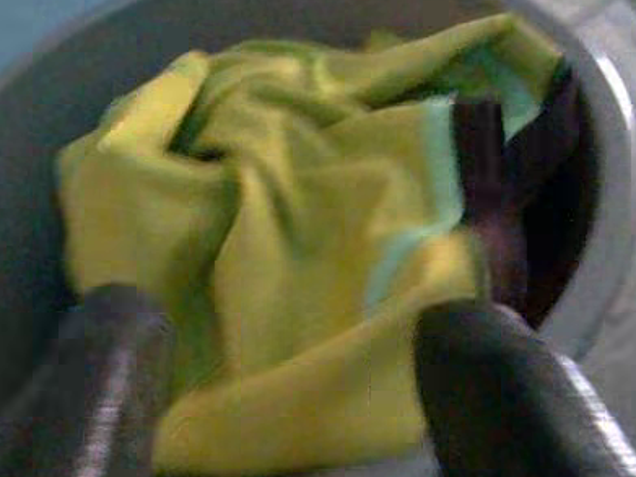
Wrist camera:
Q: Which of the two, the spot at (628,165) or the spot at (332,365), is further from the camera?
A: The spot at (628,165).
Q: Which of the two, the spot at (350,57) or the spot at (82,26), is further from the camera?
A: The spot at (82,26).
Q: How far into the scene is the spot at (342,155), counting from the camera? [meters]
A: 0.254m.
Q: Can you tell how far the spot at (181,222) is from the camera? [meters]
A: 0.235m.
